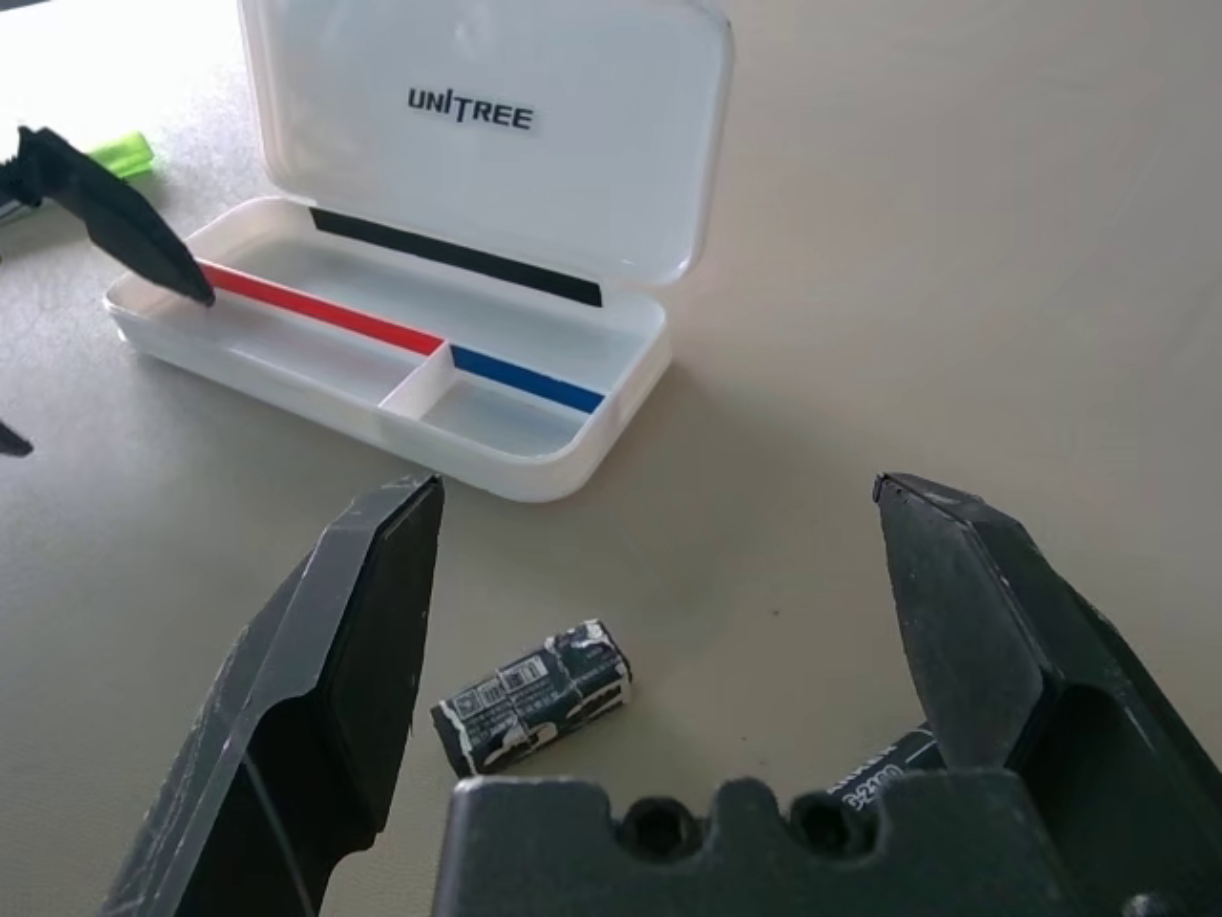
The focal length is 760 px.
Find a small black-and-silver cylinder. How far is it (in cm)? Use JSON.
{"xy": [537, 702], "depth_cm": 16.3}
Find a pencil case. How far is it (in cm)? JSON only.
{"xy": [480, 268], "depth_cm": 28.8}
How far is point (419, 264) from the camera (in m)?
0.302
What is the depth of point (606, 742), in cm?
17.0
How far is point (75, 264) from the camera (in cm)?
32.0
